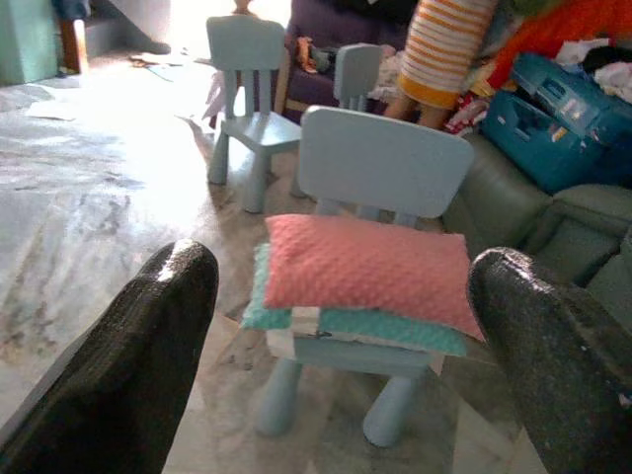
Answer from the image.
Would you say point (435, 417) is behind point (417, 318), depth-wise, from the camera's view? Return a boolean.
True

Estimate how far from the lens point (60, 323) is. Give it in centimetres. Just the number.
102.1

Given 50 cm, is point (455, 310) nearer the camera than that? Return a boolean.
False

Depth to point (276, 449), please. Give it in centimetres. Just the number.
87.9

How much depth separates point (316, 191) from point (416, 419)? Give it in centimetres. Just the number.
13.9

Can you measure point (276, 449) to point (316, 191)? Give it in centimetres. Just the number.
57.2

